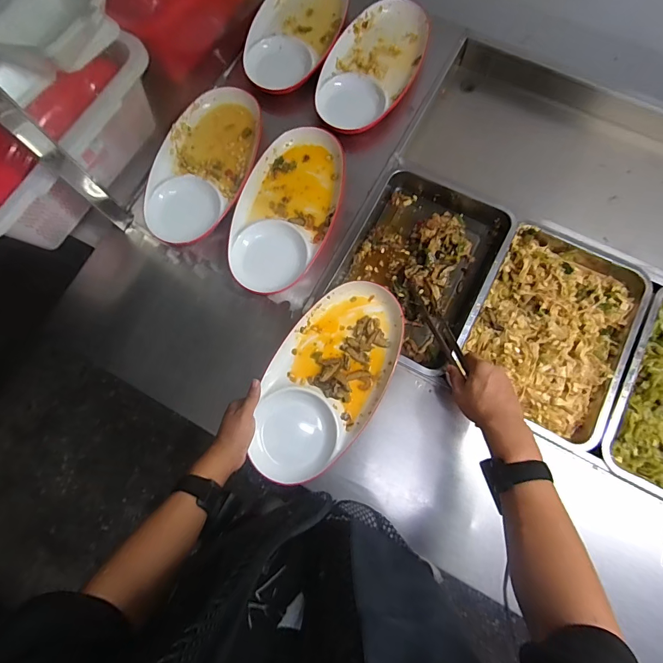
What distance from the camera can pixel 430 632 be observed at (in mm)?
321

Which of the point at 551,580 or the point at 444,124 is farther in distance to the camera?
the point at 444,124

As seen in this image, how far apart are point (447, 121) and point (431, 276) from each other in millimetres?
407

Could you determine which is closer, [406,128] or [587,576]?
[587,576]

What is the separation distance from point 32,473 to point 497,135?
177.2 cm

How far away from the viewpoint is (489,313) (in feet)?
2.187

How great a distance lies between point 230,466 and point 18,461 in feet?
4.205

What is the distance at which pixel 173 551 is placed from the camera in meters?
0.426

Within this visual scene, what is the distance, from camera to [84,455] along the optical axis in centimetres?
134.3

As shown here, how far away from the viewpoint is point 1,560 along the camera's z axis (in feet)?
4.028

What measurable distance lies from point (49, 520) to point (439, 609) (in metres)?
1.429

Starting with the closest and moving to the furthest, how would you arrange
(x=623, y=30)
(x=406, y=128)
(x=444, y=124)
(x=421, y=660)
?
(x=421, y=660), (x=406, y=128), (x=444, y=124), (x=623, y=30)

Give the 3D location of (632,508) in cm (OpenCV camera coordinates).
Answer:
(47.7, 28.1, 60.0)

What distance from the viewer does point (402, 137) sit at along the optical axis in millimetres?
761

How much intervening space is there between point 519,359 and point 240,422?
457 mm

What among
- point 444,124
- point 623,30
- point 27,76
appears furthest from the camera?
point 623,30

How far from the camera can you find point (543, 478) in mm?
435

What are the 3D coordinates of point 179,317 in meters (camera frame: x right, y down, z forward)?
(-0.272, -0.026, 0.677)

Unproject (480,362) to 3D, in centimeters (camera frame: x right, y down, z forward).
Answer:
(20.9, 4.4, 52.9)

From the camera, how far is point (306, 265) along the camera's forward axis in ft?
2.218

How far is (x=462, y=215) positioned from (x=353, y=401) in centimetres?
43.3

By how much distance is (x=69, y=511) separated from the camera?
1.289 m

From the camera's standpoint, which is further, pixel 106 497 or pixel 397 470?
pixel 106 497
